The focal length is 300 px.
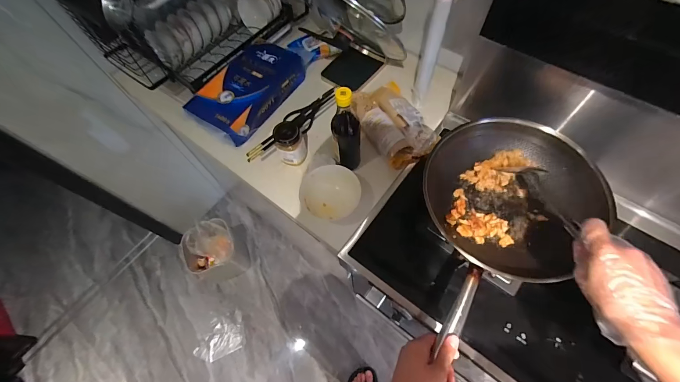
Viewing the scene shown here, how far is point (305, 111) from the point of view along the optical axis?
33.84 inches

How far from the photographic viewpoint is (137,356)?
55.09 inches

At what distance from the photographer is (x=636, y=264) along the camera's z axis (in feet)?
1.136

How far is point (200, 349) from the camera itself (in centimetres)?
139.8

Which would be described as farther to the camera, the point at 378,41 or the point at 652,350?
the point at 378,41

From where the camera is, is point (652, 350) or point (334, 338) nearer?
point (652, 350)

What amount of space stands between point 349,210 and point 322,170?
0.112m

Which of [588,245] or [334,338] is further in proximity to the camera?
[334,338]

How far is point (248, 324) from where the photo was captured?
141.7 centimetres

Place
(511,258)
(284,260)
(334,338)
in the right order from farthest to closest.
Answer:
(284,260) → (334,338) → (511,258)

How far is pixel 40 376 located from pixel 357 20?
208.6cm

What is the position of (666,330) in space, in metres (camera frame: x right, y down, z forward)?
(0.329, 0.141, 0.302)

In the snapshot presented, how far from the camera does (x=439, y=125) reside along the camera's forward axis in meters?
0.829

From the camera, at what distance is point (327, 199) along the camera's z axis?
0.709m

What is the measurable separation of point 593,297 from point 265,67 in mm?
838

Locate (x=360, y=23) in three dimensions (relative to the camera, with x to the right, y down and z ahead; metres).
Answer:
(0.056, -0.449, 0.800)

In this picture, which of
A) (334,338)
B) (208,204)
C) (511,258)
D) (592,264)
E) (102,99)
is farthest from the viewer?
(208,204)

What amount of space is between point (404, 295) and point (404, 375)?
0.927 feet

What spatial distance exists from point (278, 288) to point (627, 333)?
4.341ft

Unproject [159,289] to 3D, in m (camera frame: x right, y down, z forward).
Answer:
(-0.887, 0.487, 1.474)

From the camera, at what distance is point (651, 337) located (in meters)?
0.302

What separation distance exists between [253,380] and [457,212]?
1251 millimetres

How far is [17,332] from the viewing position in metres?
1.422
